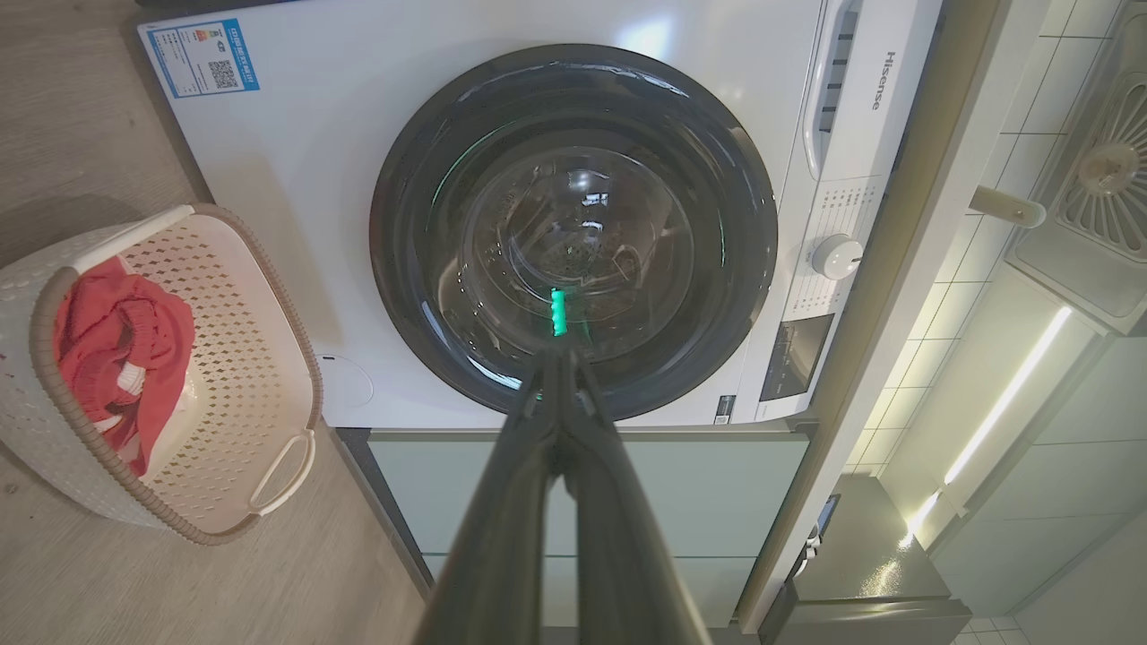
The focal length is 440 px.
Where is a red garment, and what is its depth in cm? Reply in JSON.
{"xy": [125, 323], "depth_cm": 36.2}
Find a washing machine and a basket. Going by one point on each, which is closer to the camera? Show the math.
Washing machine: pixel (484, 155), depth ~ 48.7 cm
Basket: pixel (201, 498), depth ~ 44.2 cm
Compare the depths: 44.2 < 48.7
Answer: basket
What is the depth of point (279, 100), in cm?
46.8
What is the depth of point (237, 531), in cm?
40.5
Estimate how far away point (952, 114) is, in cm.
46.4
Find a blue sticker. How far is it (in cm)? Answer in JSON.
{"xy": [201, 50], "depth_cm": 44.5}
